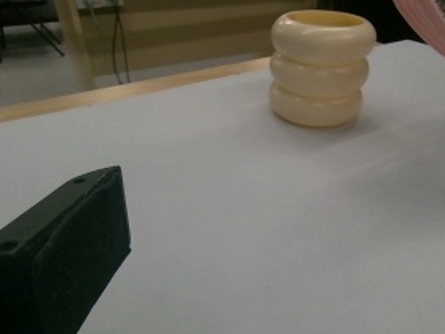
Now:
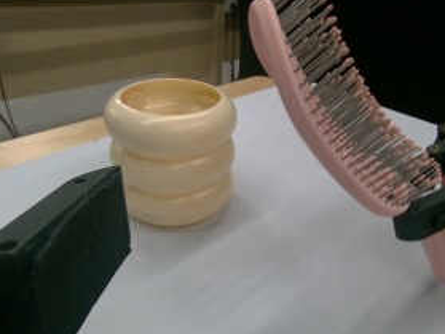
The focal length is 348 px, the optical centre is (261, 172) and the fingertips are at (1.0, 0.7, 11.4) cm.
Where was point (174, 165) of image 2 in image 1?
[322, 71]
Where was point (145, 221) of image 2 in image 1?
[292, 121]
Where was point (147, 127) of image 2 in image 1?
[307, 36]
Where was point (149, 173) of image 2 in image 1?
[301, 77]
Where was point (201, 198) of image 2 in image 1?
[337, 105]
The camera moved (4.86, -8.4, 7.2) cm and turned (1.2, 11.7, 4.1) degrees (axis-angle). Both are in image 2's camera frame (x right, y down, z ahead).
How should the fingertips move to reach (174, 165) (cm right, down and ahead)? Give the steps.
In image 1: (322, 71)
Lens distortion: small
Corrected for the turn = (322, 71) rotated by (-1.2, -11.7, -4.1) degrees = (243, 79)
Shift in y = 79 − 165 = -86 px
Pixels from centre = 79 − 172 = -93 px
Depth = (focal length × move down − pixels from centre × move ahead) ÷ shift = (348 × (-8.4) − (-93) × 7.2) ÷ (-86) = (-2923.2 − (-669.6)) ÷ (-86) = -2253.6 ÷ (-86) = 26.2 cm
Right of the camera = (x − centre x) × depth ÷ focal length = (174 − 261) × 26.2 ÷ 348 = -6.5 cm
Down from the camera = (y − centre y) × depth ÷ focal length = (165 − 172) × 26.2 ÷ 348 = -0.5 cm
From the fingertips = (right, down, depth) − fingertips = (-6.5, -0.5, 26.2) − (1.0, 0.7, 11.4) = (-7.5, -1.2, 14.8) cm
Is that point where the fingertips would close? no
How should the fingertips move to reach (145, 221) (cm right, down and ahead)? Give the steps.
In image 1: (292, 121)
Lens distortion: small
Corrected for the turn = (292, 121) rotated by (-1.2, -11.7, -4.1) degrees = (217, 129)
Shift in y = 129 − 221 = -92 px
Pixels from centre = 129 − 172 = -43 px
Depth = (focal length × move down − pixels from centre × move ahead) ÷ shift = (348 × (-8.4) − (-43) × 7.2) ÷ (-92) = (-2923.2 − (-309.6)) ÷ (-92) = -2613.6 ÷ (-92) = 28.4 cm
Right of the camera = (x − centre x) × depth ÷ focal length = (145 − 261) × 28.4 ÷ 348 = -9.5 cm
Down from the camera = (y − centre y) × depth ÷ focal length = (221 − 172) × 28.4 ÷ 348 = 4.0 cm
From the fingertips = (right, down, depth) − fingertips = (-9.5, 4.0, 28.4) − (1.0, 0.7, 11.4) = (-10.5, 3.3, 17.0) cm
Is that point where the fingertips would close? no
